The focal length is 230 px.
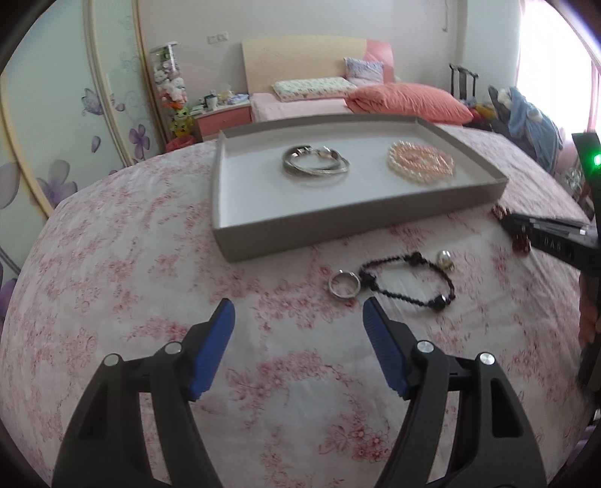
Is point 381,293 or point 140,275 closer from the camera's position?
point 381,293

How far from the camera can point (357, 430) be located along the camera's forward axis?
89 mm

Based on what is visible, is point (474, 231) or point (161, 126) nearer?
point (474, 231)

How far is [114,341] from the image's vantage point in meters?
0.120

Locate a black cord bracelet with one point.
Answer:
(409, 277)

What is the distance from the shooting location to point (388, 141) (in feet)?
0.982

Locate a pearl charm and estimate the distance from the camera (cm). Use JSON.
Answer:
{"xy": [444, 258], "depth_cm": 14.9}

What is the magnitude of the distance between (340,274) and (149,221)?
20.1 centimetres

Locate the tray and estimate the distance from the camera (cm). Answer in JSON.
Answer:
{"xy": [338, 229], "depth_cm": 16.8}

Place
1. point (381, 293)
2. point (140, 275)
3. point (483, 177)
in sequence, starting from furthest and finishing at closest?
point (483, 177) > point (140, 275) > point (381, 293)

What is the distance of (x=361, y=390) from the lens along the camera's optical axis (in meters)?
0.104

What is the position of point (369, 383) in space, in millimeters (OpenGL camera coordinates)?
(38, -76, -106)

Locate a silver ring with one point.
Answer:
[344,283]

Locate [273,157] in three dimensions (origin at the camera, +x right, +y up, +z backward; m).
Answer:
(-0.032, 0.109, -0.271)

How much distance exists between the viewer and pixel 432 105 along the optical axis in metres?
0.963

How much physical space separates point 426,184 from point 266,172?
0.591ft

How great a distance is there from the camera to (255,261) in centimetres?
16.7

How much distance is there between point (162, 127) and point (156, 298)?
88.97 inches

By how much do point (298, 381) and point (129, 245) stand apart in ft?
0.657

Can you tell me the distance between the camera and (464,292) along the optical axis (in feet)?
0.449

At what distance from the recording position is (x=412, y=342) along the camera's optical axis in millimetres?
76
